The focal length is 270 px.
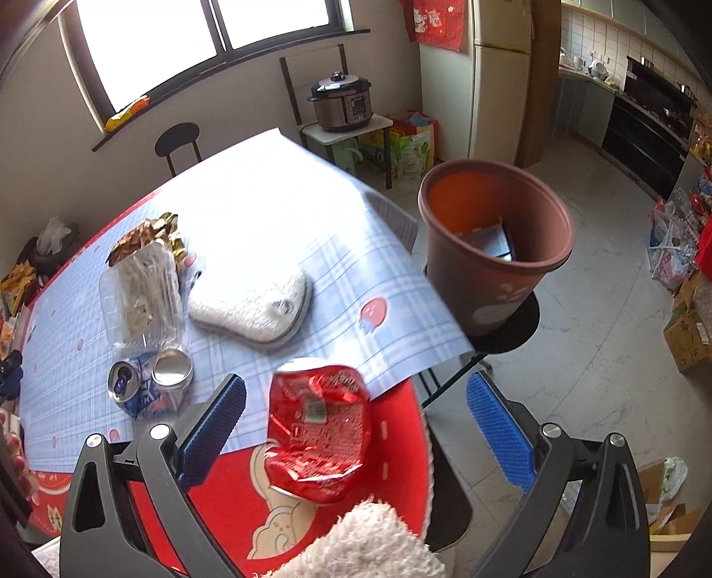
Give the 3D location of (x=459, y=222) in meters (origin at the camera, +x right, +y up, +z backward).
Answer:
(0.206, 0.144, -0.498)

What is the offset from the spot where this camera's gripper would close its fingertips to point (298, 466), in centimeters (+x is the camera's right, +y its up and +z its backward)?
(-3.6, -7.0, -1.6)

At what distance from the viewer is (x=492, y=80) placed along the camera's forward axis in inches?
36.23

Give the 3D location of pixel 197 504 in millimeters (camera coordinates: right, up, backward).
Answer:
(-147, -195, -168)

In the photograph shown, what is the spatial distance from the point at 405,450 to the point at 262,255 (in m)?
0.26

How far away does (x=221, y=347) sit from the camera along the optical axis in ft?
0.84

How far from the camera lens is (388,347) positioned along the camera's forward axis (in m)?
0.21

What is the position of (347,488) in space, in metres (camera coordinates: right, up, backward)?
(-0.004, -0.115, -0.135)

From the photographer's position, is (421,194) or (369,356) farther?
(421,194)

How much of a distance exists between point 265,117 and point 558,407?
6.196 ft

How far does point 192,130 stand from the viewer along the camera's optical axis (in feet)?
2.84

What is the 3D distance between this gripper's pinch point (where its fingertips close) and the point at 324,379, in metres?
0.05

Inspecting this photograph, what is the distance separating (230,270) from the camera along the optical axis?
11.33 inches

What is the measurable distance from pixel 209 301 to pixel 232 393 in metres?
0.21

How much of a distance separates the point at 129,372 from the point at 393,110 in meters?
1.88

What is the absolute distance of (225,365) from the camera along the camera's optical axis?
24.6 centimetres

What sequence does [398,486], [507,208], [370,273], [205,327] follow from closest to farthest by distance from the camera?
1. [398,486]
2. [370,273]
3. [205,327]
4. [507,208]

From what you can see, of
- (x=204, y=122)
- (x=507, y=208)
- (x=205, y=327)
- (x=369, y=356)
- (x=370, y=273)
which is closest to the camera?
(x=369, y=356)

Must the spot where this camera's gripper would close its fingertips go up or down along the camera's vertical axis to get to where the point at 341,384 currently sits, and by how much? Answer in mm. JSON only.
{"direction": "down", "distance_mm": 20}

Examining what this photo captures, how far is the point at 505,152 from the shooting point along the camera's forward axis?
1.38 metres

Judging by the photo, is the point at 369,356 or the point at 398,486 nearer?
the point at 398,486

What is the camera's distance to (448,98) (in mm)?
1175

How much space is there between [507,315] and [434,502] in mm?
386

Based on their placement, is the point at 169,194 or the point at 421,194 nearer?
the point at 421,194

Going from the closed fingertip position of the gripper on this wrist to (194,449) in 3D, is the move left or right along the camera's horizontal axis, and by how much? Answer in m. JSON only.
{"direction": "left", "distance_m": 0.050}

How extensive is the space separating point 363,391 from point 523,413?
110 millimetres

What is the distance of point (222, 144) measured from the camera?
1163 mm
